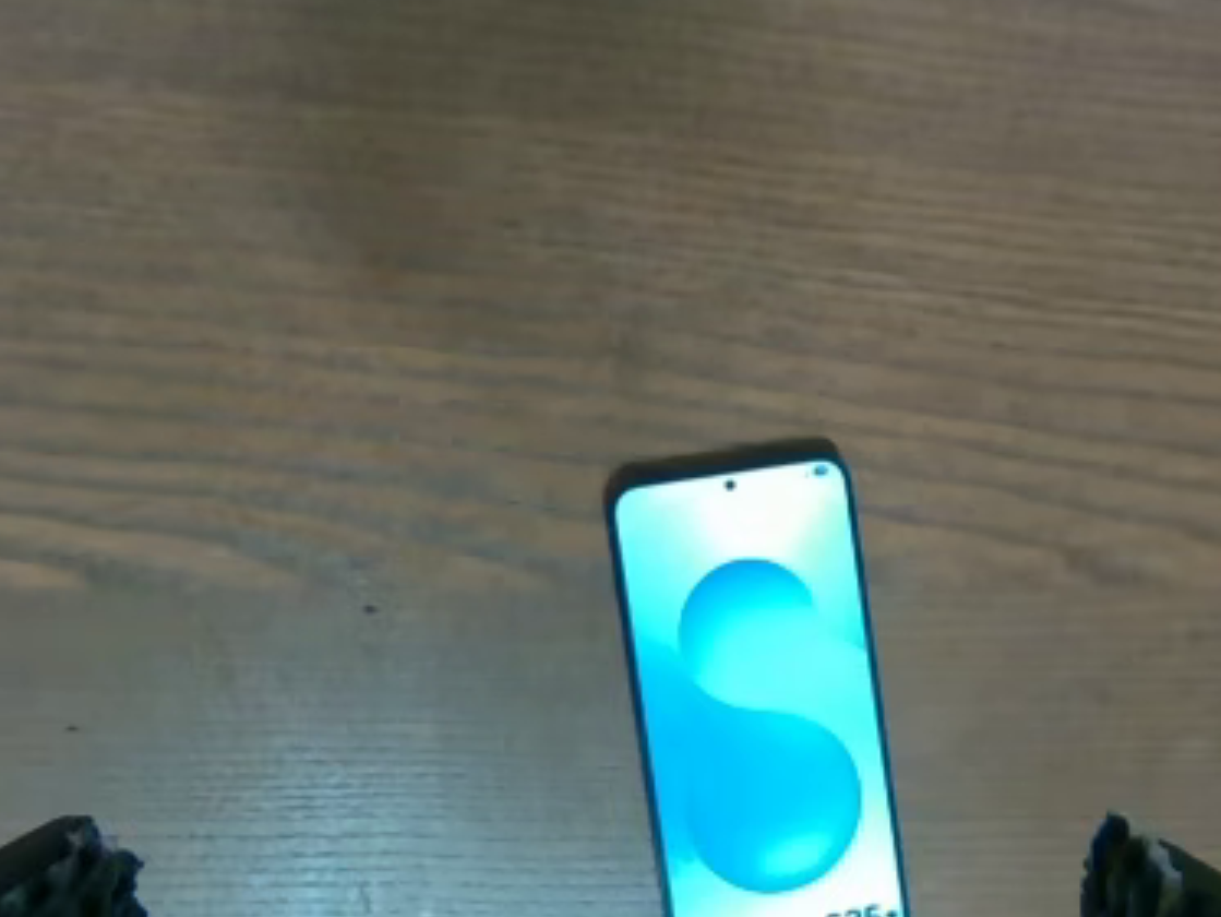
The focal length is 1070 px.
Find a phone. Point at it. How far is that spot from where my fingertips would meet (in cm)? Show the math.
Where the fingertips would meet: at (606, 895), depth ≈ 9.5 cm
Phone: at (751, 653), depth ≈ 31.9 cm
Forward = object depth − fingertip depth = 31.9 − 9.5 = 22.4 cm
Right of the fingertips ≈ 4.1 cm
Down from the fingertips ≈ 0.6 cm
Total distance = √(forward² + right² + down²) = √(22.4² + 4.1² + 0.6²) = 22.8 cm
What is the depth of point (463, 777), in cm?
31.6
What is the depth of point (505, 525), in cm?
31.8
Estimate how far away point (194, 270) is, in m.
0.304
